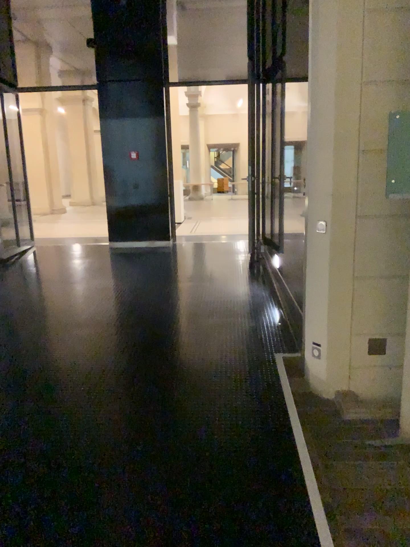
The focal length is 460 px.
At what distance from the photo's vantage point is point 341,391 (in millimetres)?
3164

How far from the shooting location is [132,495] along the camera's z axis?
2.12m

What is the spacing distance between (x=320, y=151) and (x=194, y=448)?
6.45 feet

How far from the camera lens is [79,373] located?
10.8ft

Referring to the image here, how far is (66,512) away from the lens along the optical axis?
2037mm

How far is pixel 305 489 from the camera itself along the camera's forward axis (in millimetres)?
2125

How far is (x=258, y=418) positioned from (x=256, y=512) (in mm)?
733

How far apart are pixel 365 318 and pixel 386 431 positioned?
28.8 inches

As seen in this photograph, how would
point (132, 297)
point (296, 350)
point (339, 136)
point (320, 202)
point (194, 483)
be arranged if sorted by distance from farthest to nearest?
point (132, 297), point (296, 350), point (320, 202), point (339, 136), point (194, 483)

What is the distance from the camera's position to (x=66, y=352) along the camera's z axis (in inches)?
142

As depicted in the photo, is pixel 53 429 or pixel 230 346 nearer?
pixel 53 429

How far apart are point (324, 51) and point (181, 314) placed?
2543 millimetres

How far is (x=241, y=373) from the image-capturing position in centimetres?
324

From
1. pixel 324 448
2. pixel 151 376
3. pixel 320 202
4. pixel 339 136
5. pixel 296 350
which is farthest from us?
pixel 296 350

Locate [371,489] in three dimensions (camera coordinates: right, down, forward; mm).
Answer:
(818, 1072, 2254)

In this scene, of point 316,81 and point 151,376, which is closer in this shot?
point 316,81

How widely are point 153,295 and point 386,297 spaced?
2588mm

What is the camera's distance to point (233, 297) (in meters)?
4.77

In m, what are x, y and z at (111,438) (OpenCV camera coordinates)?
(-0.53, 0.93, 2.56)

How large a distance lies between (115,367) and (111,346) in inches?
14.9

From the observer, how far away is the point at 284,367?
334cm

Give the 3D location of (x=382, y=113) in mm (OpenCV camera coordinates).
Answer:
(1082, -972, 2801)
